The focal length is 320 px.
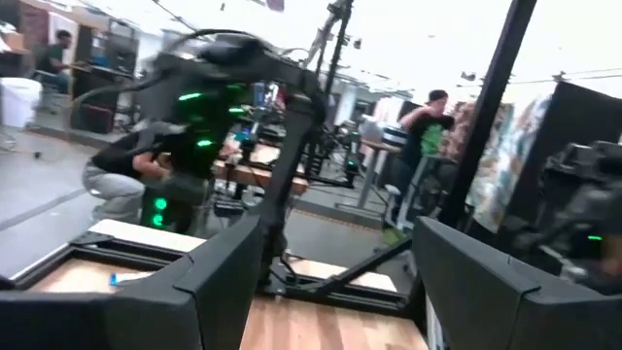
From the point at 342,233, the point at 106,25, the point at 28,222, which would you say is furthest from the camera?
the point at 106,25

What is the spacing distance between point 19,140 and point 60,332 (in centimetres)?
516.8

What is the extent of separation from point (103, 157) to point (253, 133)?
1.08 m

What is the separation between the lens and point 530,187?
1.83 meters

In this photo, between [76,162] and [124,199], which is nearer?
[124,199]

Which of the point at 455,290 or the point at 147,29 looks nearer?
the point at 455,290

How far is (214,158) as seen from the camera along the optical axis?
1.404ft

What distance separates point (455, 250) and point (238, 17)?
539.7 cm

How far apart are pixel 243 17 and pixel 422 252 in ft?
17.55

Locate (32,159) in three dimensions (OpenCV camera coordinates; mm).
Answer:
(-2979, -187, 3308)

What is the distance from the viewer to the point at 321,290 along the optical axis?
2.212ft

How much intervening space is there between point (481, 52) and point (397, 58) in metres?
1.07

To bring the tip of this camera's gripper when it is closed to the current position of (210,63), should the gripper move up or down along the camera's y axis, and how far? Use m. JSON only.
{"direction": "up", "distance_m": 0.163}

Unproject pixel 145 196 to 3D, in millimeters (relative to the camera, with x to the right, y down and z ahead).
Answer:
(-1133, 131, 2115)

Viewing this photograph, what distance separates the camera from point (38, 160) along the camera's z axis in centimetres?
331.7

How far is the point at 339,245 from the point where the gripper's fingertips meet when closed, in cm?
296.9

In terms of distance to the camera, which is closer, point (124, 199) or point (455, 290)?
point (455, 290)

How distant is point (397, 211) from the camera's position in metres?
2.82

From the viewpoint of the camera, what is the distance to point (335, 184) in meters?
1.87

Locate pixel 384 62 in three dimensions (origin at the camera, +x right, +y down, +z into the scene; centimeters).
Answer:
(102.1, -164.3, 449.6)

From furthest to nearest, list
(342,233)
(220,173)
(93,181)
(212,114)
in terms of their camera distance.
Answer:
(342,233)
(93,181)
(220,173)
(212,114)

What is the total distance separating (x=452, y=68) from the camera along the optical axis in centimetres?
413.8

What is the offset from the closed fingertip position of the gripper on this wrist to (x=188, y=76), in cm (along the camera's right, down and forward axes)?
(-15.7, -13.8, 25.8)

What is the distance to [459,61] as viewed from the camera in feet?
13.43

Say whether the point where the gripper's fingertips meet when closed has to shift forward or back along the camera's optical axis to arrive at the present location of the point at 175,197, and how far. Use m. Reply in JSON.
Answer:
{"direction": "forward", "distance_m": 0.280}

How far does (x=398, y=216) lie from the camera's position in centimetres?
272.4

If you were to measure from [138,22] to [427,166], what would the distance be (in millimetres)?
4695
